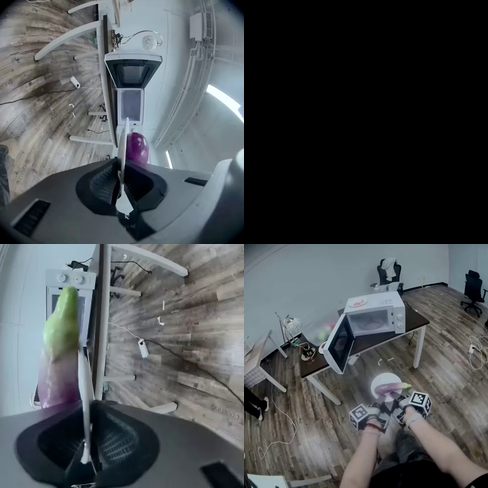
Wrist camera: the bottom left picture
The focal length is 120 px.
Work out how much farther the spot at pixel x=147, y=369 lies from the camera than the eggplant located at x=60, y=343 does. Answer in cm. -> 129cm
The spot at pixel x=124, y=379 and the spot at pixel x=109, y=346: which is further from the camera? -> the spot at pixel x=109, y=346
please estimate depth for the spot at pixel x=13, y=349
Answer in cm. -> 187cm
What's nearer the camera in this picture, the spot at pixel x=24, y=410 or the spot at pixel x=70, y=363? -> the spot at pixel x=70, y=363
